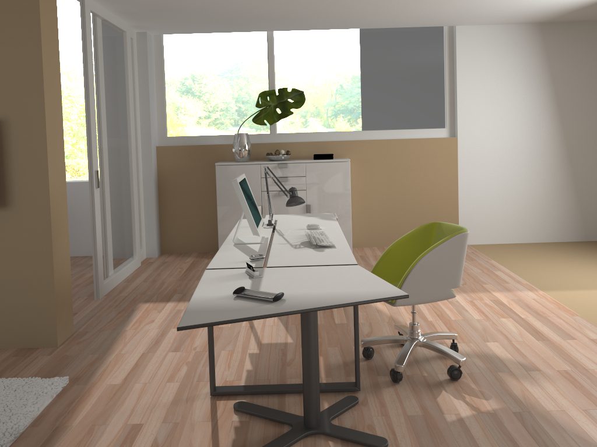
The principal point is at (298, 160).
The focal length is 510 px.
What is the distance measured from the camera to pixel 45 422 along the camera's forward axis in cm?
253

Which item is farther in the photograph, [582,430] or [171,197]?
[171,197]

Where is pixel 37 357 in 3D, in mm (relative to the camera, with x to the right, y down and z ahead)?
(-1684, 1274, 3305)

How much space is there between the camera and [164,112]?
20.4 ft

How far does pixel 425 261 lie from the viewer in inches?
112

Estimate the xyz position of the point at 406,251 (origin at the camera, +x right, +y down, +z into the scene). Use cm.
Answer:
(67, 57, 319)

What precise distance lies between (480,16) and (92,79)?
4052 mm

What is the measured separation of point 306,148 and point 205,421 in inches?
156

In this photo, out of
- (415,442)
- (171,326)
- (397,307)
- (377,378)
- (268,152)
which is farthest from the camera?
(268,152)

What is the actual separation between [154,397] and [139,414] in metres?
0.17

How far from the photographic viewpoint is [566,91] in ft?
20.1

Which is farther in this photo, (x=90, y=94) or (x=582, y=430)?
(x=90, y=94)

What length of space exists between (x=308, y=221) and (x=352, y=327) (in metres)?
0.88

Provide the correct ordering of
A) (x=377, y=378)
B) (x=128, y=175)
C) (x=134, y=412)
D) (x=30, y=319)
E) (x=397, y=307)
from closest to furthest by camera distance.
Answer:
(x=134, y=412), (x=377, y=378), (x=30, y=319), (x=397, y=307), (x=128, y=175)

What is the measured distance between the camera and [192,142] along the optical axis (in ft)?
20.5

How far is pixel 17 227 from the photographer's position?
11.2 feet

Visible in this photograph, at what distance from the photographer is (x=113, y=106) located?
5026 millimetres

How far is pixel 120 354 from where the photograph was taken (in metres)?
3.31

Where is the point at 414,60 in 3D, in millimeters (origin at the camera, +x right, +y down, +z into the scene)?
(1409, -1206, 6217)

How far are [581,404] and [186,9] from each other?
4.36m

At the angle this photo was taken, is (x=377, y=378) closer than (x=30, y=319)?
Yes

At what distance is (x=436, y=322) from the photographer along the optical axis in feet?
12.1

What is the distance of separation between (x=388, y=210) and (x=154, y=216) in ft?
9.10
